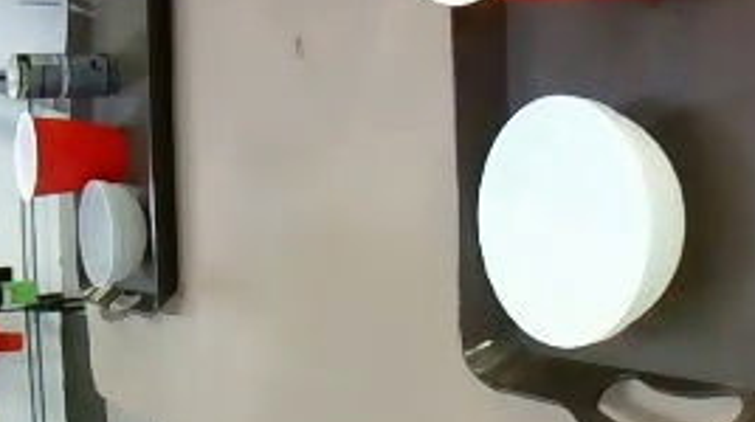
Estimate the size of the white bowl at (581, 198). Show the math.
Physical size: about 10.9 cm
Edge pixels: (580, 99), (580, 347)
Size in pixels = 347 - 99 = 248 px
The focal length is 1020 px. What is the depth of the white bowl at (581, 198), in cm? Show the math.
Depth = focal length * physical size / size in pixels = 1020 * 10.9 / 248 = 44.8 cm
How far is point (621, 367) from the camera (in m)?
0.497
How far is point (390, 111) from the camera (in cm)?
65.5
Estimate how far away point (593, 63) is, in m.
0.489
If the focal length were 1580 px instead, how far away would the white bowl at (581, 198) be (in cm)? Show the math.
Depth = focal length * physical size / size in pixels = 1580 * 10.9 / 248 = 69.4 cm
